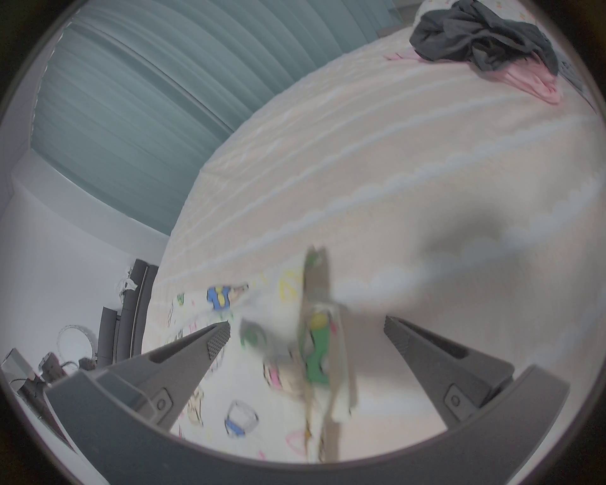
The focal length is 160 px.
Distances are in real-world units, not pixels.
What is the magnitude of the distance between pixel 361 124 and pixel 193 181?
5.402 feet

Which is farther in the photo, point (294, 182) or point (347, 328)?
point (294, 182)

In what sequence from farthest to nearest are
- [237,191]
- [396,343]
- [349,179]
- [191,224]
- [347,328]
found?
[191,224] → [237,191] → [349,179] → [347,328] → [396,343]

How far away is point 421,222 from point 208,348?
148 millimetres

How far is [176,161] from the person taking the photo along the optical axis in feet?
3.64

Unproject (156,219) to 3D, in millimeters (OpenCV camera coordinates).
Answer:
(-1753, -282, 1536)

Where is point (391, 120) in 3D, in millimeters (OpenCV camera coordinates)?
(105, -144, 149)

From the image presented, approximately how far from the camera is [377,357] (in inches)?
3.12

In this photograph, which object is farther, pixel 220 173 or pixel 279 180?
pixel 220 173

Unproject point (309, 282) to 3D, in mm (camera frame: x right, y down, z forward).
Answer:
(6, 32, 128)

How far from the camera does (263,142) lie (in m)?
0.37

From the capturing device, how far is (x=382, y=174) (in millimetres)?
130

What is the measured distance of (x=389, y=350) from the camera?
3.06 inches

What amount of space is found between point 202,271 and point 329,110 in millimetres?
372

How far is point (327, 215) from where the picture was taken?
147mm

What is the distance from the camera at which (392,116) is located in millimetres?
151

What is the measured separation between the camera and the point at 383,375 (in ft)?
0.24

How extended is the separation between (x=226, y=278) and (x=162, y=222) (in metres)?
2.14

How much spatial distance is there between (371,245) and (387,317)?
5.0cm

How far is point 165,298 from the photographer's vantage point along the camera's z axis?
0.37m

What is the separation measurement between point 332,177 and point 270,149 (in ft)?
0.74

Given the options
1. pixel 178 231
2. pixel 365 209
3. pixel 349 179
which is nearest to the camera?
pixel 365 209

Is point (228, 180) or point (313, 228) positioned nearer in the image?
point (313, 228)
